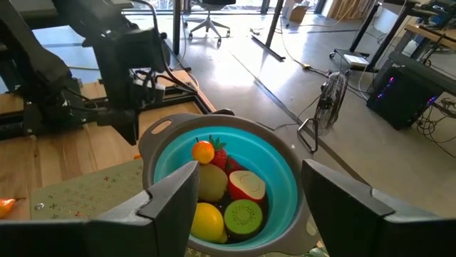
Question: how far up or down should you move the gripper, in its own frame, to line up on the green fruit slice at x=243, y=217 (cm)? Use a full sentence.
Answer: The up/down move of the end effector in its own frame that lines it up with the green fruit slice at x=243, y=217 is 14 centimeters down.

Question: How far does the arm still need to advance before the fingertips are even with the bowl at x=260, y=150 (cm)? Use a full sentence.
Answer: The approach depth from the fingertips to the bowl at x=260, y=150 is about 22 centimeters.

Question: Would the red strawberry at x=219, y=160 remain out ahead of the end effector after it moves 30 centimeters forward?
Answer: No.

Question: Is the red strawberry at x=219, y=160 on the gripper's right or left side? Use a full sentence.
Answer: For alignment with the red strawberry at x=219, y=160, the direction of travel is left.

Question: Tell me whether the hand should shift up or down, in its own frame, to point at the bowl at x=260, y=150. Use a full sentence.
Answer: In the gripper's frame, pointing straight at the bowl at x=260, y=150 requires the gripper to move down.

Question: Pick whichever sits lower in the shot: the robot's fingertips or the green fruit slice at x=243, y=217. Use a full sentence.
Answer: In the shot, the green fruit slice at x=243, y=217 appears lower than the robot's fingertips.

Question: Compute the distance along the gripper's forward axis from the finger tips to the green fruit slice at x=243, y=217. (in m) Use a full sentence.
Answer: The forward distance from the fingertips along the gripper's pointing direction to the green fruit slice at x=243, y=217 is 0.13 meters.

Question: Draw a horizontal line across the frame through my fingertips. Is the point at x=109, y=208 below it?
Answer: Yes.

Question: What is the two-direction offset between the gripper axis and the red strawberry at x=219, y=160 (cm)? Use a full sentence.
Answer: In the gripper's own frame, pointing the fingers straight at the red strawberry at x=219, y=160 calls for a shift of 3 centimeters left and 10 centimeters down.

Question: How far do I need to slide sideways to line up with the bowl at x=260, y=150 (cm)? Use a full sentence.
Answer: Measured sideways from the fingers, the position of the bowl at x=260, y=150 is 3 centimeters right.

